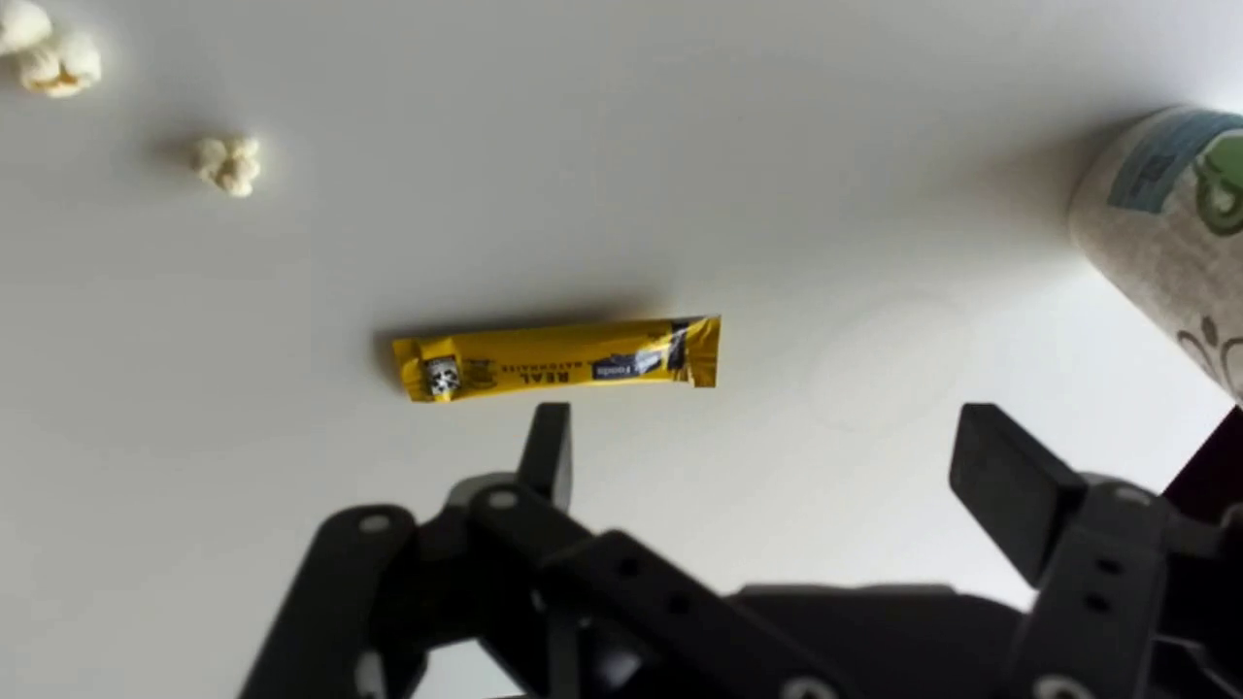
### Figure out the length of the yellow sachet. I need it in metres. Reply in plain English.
close to 0.107 m

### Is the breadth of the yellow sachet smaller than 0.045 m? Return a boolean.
True

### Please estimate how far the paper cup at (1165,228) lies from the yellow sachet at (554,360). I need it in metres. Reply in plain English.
Roughly 0.190 m in a straight line.

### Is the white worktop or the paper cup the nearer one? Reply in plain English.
Should be the paper cup.

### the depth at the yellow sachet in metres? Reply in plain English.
That's 0.237 m.

